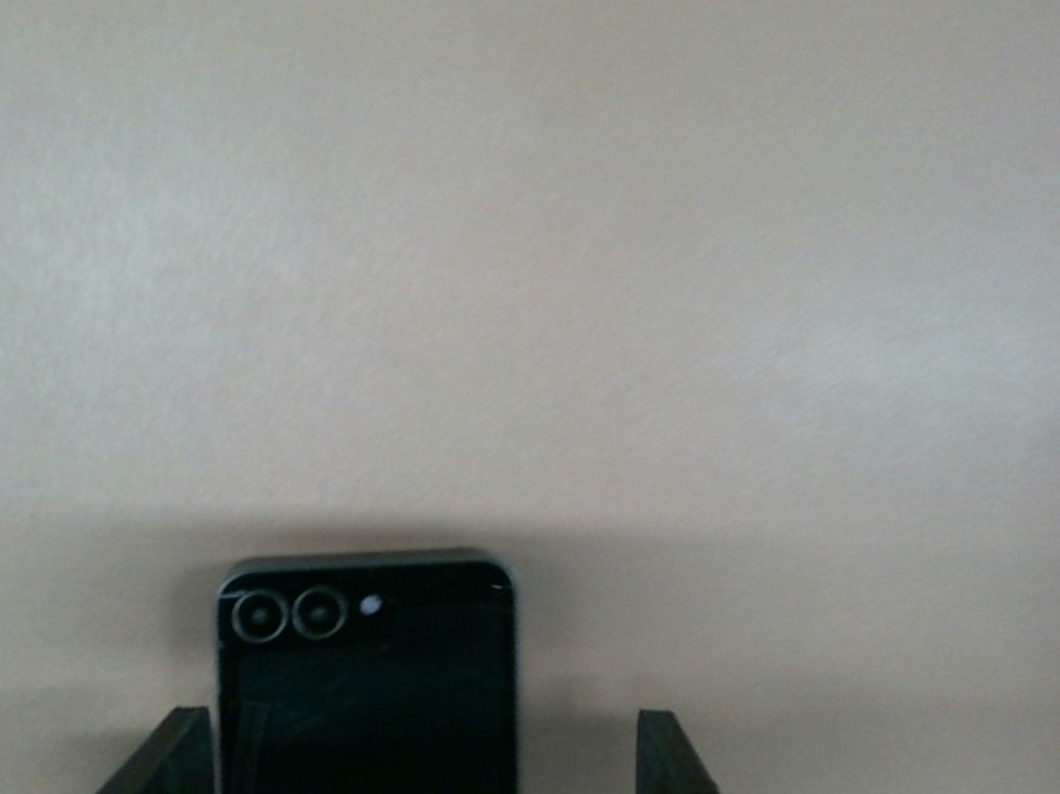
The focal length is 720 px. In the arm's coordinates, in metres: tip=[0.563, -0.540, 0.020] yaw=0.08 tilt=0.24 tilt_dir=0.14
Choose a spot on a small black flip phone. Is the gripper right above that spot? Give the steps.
Small black flip phone: at (371, 726)
Going straight down, the gripper lands at: (425, 726)
Gap right in the picture ≈ -0.013 m
Gap up in the picture ≈ 0.008 m
Picture right, in the arm's axes = (cos(yaw), sin(yaw)) = (cos(0.08), sin(0.08)) = (0.997, 0.080)
Picture up, in the arm's axes = (-sin(yaw), cos(yaw)) = (-0.080, 0.997)
Move = gap right · picture right + gap up · picture up = -0.013 · (0.997, 0.080) + 0.008 · (-0.080, 0.997) = (-0.014, 0.007) m
Goal = tip + move = (0.563, -0.540) + (-0.014, 0.007) = (0.549, -0.533) m
Length of the move = √((-0.014)² + 0.007²) = 0.016 m
Lined up (within 0.02 m)? 0.016 < 0.02, so yes
